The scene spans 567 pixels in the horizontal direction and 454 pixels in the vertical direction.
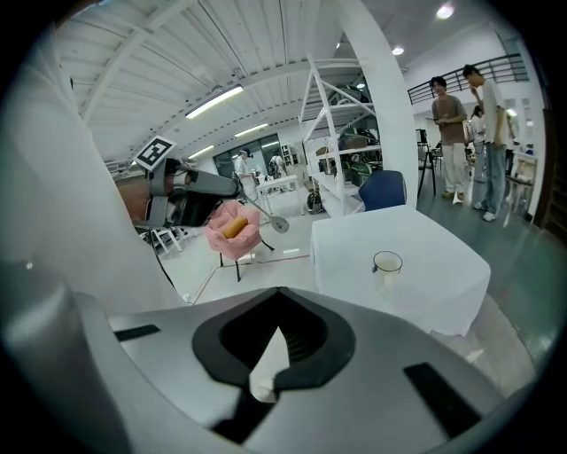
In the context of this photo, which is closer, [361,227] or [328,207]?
[361,227]

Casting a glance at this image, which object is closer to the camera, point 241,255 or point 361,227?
point 361,227

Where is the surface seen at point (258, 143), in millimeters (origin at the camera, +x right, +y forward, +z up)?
(-918, 4369, 2810)

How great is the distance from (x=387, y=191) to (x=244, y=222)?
60.11 inches

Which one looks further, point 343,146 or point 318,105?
point 318,105

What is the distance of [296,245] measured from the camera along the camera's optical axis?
1.82m

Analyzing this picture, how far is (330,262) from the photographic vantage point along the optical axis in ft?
1.60

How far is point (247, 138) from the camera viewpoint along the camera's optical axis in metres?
4.30

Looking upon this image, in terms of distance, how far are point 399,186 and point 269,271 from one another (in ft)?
4.88

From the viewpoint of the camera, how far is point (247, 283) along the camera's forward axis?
138.8 centimetres

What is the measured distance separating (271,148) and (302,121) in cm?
234.0

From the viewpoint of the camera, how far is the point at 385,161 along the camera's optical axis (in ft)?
3.23

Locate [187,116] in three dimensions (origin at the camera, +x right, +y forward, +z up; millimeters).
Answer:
(-1767, 1766, 1929)

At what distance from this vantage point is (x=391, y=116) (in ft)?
2.45

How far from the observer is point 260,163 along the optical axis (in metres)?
4.57

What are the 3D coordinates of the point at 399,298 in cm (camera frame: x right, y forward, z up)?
(31.6, 27.4, -21.0)

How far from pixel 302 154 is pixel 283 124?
129.8 centimetres

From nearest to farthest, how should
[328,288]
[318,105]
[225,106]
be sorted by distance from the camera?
1. [328,288]
2. [318,105]
3. [225,106]

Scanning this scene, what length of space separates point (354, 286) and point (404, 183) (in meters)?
0.96

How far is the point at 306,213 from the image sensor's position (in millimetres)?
2643

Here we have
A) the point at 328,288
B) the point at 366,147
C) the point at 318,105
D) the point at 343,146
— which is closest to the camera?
the point at 328,288

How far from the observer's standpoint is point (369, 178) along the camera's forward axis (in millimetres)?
1077

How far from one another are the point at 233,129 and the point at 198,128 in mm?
1178
